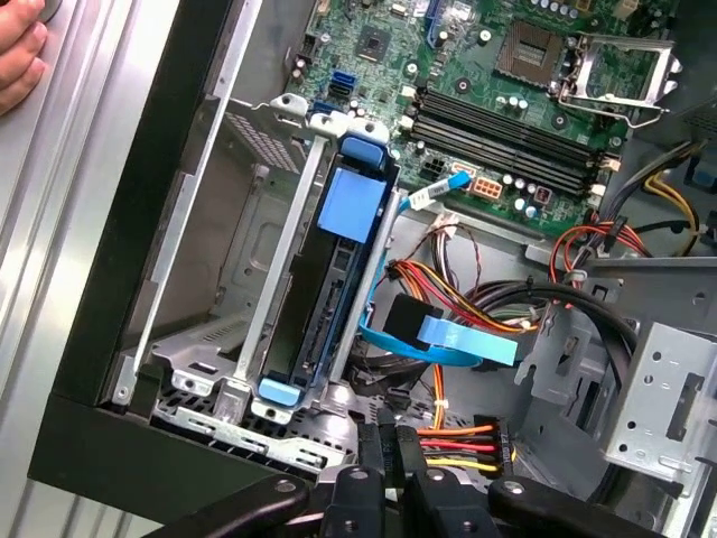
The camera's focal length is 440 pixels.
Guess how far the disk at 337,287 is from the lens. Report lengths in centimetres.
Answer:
19.0
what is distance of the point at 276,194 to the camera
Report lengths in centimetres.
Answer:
33.8
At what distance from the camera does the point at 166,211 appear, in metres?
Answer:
0.170
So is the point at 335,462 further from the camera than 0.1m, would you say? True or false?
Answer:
True
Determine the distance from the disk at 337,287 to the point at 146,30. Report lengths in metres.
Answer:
0.290
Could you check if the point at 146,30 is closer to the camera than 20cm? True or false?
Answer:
False
